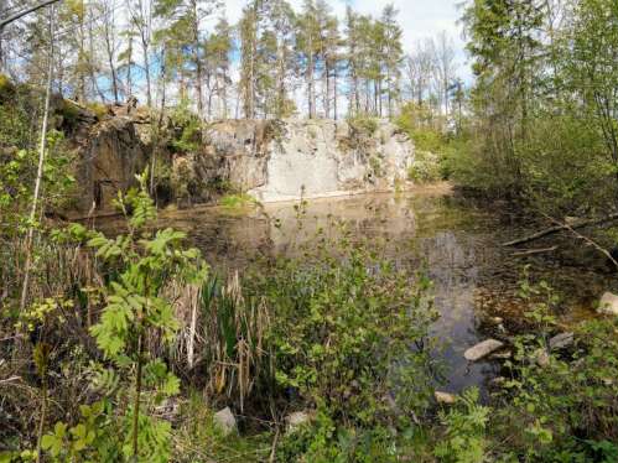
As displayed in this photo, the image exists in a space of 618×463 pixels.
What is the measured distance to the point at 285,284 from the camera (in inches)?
154

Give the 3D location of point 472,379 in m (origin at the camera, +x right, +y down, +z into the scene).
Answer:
(1.68, 1.52, 4.13)

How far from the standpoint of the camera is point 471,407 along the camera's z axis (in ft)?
7.49

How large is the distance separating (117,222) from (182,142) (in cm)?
774

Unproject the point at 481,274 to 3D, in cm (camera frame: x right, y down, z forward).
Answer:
(336, 83, 786)

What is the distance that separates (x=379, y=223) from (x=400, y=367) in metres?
12.0

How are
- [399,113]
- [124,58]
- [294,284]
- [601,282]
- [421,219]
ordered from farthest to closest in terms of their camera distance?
1. [399,113]
2. [124,58]
3. [421,219]
4. [601,282]
5. [294,284]

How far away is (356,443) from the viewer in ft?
7.94

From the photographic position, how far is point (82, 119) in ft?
57.3

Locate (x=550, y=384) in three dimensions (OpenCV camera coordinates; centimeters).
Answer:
(153, 97, 257)

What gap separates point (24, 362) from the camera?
2.21 meters

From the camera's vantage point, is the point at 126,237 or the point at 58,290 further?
the point at 58,290

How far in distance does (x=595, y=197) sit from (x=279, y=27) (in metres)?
33.6

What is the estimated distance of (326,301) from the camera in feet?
9.74

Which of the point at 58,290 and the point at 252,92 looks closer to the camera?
the point at 58,290

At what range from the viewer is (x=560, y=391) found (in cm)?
281

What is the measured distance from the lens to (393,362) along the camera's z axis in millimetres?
3267

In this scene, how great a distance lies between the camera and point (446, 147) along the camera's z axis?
33.9m

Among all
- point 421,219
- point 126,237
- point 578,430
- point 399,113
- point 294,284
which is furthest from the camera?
point 399,113

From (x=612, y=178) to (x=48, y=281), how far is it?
1041 cm

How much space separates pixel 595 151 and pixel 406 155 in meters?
27.3

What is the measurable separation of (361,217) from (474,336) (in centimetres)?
1223
